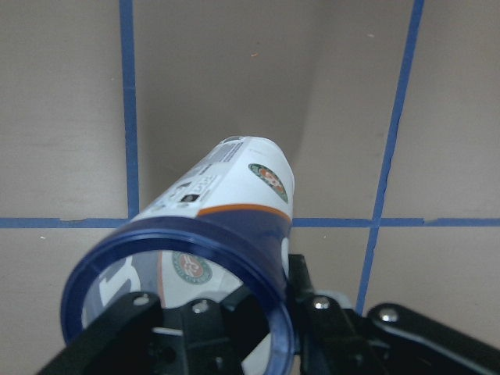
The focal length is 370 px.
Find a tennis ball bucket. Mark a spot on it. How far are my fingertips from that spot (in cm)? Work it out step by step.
Where the fingertips would meet: at (282, 274), depth ≈ 15.9 cm
Tennis ball bucket: at (212, 234), depth ≈ 11.4 cm
Ahead = object depth − fingertip depth = 11.4 − 15.9 = -4.5 cm
Right of the fingertips ≈ -2.5 cm
Down from the fingertips ≈ -2.3 cm
Straight-line distance = √(ahead² + right² + down²) = √((-4.5)² + (-2.5)² + (-2.3)²) = 5.6 cm
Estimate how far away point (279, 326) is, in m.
0.121
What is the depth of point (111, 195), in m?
0.324
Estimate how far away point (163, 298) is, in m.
0.175
